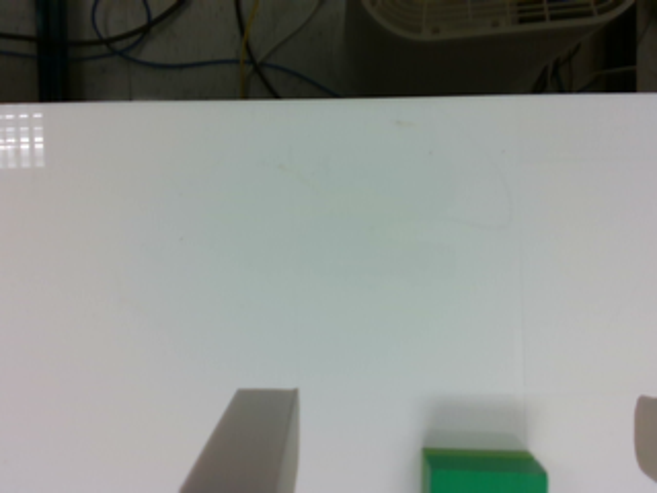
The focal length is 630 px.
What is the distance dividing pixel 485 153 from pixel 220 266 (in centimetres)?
15.5

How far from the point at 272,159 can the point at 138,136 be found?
2.84 inches

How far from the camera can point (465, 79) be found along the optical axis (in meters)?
1.03

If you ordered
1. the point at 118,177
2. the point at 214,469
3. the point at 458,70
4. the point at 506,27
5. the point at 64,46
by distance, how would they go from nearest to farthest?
the point at 214,469 < the point at 118,177 < the point at 506,27 < the point at 458,70 < the point at 64,46

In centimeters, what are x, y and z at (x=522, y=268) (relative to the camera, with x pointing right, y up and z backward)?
(10.4, -1.3, -34.2)

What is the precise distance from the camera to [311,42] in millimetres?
1273

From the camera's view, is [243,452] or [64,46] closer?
[243,452]

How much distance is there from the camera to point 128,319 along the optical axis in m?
0.34

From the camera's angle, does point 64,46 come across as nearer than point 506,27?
No

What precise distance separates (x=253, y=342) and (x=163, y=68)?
1061mm

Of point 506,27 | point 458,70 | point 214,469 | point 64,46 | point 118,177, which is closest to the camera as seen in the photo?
point 214,469

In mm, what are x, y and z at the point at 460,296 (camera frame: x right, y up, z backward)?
(71, -28, -343)

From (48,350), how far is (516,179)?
26.9 centimetres

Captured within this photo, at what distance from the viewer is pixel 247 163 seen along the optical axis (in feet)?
1.11

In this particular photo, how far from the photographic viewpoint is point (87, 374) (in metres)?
0.34

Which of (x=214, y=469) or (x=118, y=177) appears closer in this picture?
(x=214, y=469)

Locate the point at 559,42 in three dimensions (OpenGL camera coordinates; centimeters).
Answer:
(31.7, 28.1, -87.9)

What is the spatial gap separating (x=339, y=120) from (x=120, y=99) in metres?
1.06

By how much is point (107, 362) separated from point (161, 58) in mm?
1053

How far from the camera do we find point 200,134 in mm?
339

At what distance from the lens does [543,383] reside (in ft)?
1.13

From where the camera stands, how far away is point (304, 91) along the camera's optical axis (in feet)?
4.19

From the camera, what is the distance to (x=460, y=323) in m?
0.34
